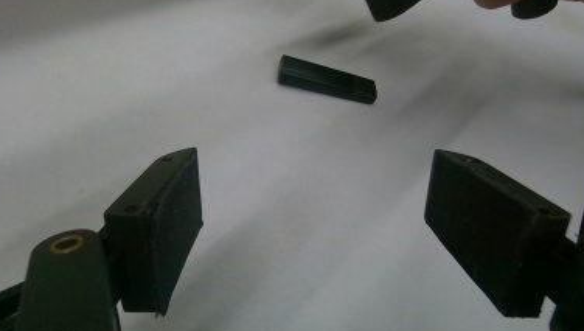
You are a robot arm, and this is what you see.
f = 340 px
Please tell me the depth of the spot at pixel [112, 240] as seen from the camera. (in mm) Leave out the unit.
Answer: 67
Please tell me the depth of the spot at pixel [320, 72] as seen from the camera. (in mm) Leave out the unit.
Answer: 208
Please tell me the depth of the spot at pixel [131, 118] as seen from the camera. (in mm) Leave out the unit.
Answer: 160
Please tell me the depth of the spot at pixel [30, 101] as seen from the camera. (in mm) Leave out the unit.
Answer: 150
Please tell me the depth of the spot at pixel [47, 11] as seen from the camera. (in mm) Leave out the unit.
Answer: 183
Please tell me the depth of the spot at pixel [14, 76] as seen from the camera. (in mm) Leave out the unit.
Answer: 154
